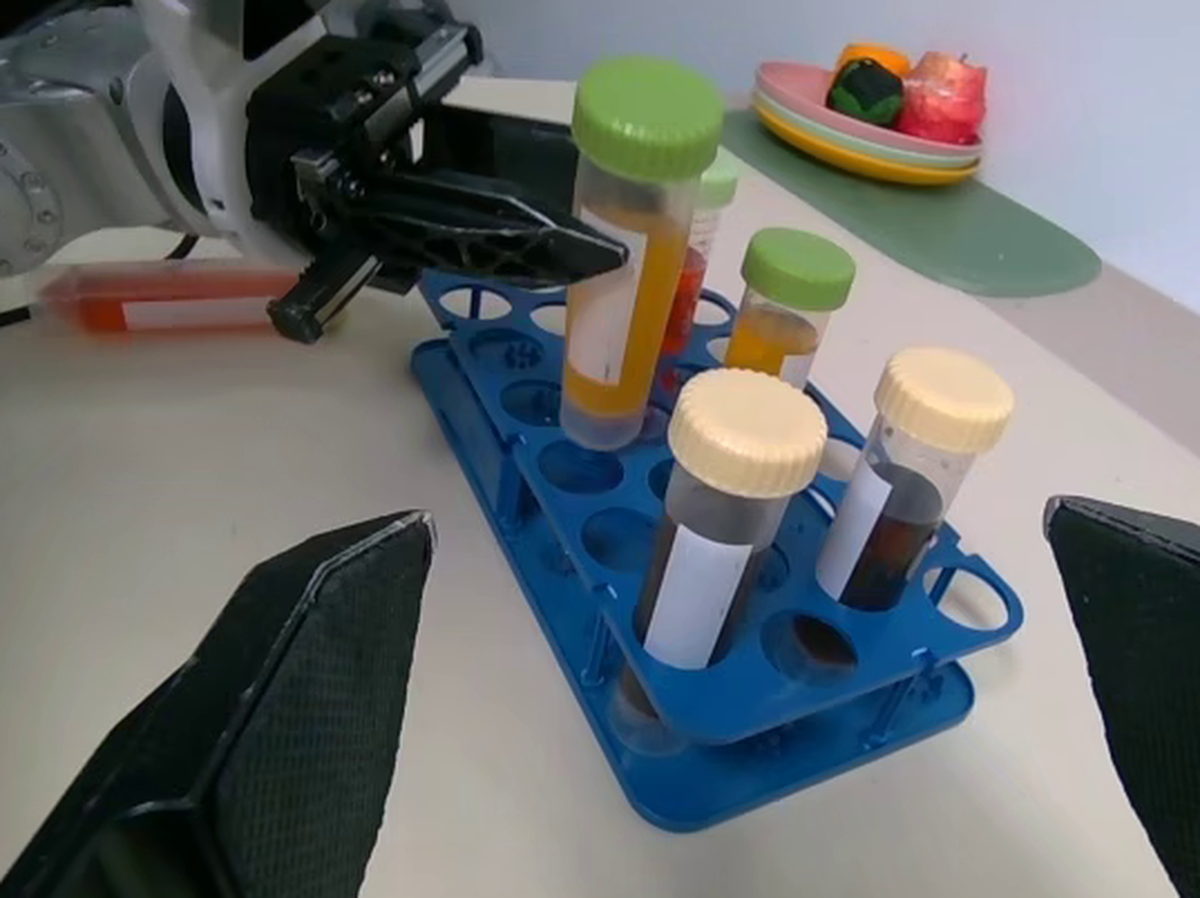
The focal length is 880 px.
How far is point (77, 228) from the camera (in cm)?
27.8
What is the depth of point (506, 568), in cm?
30.2
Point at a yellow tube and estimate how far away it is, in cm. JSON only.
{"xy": [655, 302], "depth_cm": 24.6}
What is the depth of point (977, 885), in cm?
24.5
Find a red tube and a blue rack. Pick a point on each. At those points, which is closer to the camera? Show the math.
Red tube: at (173, 295), depth ~ 35.1 cm
Blue rack: at (718, 682), depth ~ 22.8 cm
Comparison: 22.8 < 35.1
Closer to the camera: blue rack
